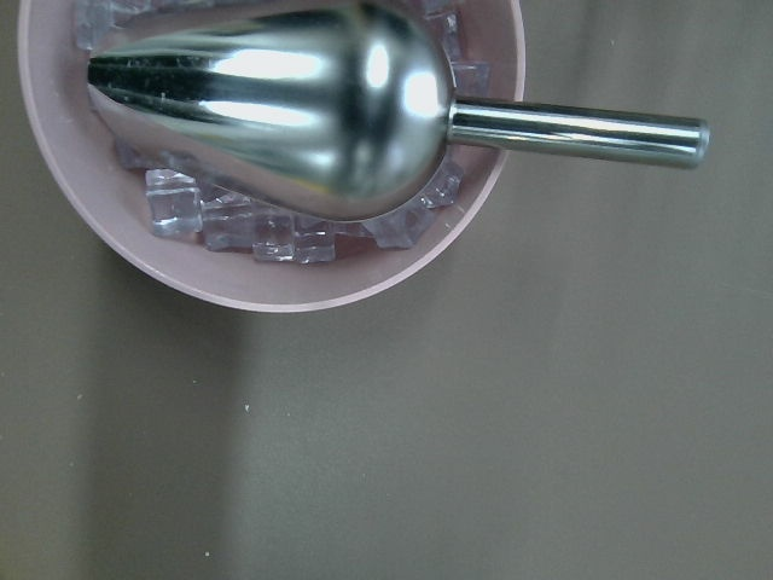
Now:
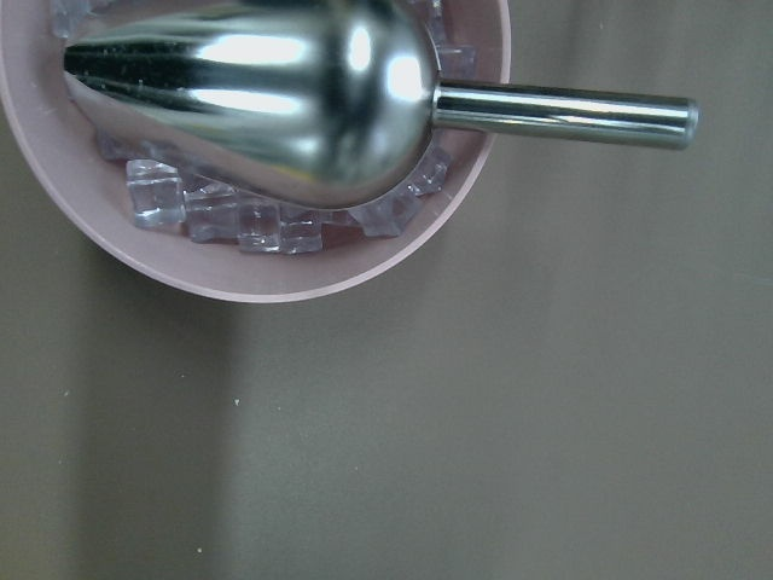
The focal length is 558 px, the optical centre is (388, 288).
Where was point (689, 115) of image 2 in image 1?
[700, 135]
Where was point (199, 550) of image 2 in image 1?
[208, 554]
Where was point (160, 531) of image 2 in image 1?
[168, 534]
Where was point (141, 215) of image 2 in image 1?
[159, 224]
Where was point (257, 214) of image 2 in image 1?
[272, 224]
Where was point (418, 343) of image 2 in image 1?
[427, 353]
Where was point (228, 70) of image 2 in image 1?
[248, 85]
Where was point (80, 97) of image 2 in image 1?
[102, 107]
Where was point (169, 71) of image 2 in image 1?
[191, 85]
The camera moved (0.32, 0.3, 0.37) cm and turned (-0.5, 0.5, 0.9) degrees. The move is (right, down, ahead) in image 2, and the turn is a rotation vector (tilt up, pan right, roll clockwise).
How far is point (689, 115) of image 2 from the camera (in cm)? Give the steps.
In image 1: (700, 135)
Lens distortion: small
With the camera's turn undone = (700, 135) rotated by (0.5, -0.5, -0.9) degrees = (692, 126)
Shift in y = 126 − 115 = 11 px
Pixels from centre = 126 − 288 = -162 px
Depth = (focal length × move down − pixels from centre × move ahead) / shift = (558 × 0.3 − (-162) × 0.37) / 11 = (167.4 − (-59.94)) / 11 = 227.34 / 11 = 20.7 cm
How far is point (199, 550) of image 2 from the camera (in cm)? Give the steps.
In image 1: (208, 554)
Lens distortion: small
With the camera's turn undone = (208, 554) rotated by (0.5, -0.5, -0.9) degrees = (208, 552)
Shift in x = 208 − 199 = 9 px, too small to triangulate
Depth by eye ≈ 35.0 cm
